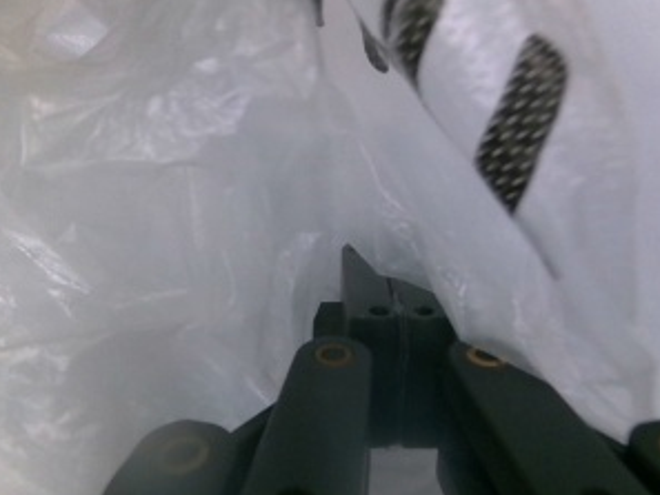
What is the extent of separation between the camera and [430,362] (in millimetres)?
78

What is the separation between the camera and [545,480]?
0.155 feet

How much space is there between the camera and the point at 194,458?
0.055 metres

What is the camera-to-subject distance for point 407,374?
7.8 cm

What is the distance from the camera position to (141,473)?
53 mm

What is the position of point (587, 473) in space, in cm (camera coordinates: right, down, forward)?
(2.6, 2.3, 4.8)

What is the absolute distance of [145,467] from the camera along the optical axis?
54 mm

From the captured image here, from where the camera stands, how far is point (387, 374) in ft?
0.258

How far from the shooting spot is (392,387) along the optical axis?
7.9 centimetres

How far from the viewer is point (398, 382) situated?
0.078 metres
